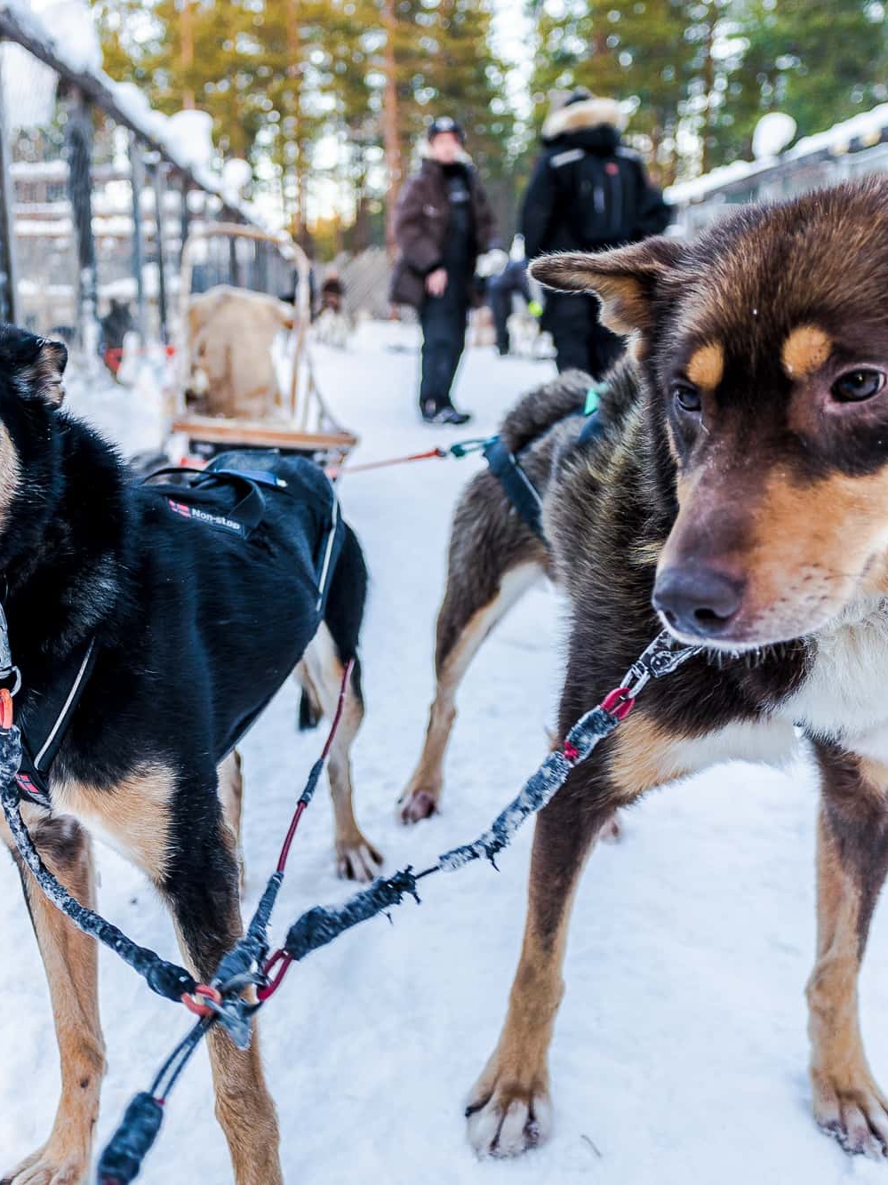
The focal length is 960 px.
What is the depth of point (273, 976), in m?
1.44
